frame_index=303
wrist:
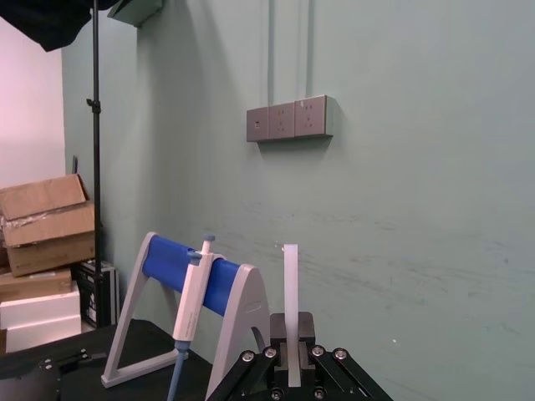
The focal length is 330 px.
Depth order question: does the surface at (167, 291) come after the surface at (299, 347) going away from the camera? yep
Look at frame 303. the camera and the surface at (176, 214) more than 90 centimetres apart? yep
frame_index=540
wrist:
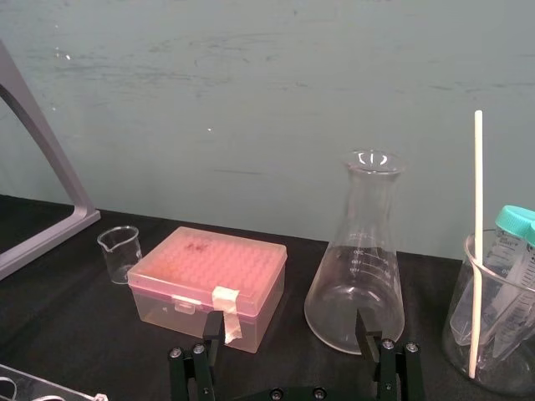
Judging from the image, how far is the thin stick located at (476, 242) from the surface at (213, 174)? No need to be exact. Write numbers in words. fifty-seven centimetres
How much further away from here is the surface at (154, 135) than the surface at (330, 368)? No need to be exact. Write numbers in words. forty-seven centimetres
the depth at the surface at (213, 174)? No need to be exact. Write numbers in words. seventy-two centimetres
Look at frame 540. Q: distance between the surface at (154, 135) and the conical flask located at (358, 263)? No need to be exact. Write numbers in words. sixty centimetres
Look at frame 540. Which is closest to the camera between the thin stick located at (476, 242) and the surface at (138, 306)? the thin stick located at (476, 242)
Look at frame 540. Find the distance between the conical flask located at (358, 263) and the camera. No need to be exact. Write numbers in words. twenty-five centimetres
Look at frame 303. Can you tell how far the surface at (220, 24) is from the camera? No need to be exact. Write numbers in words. one hundred two centimetres
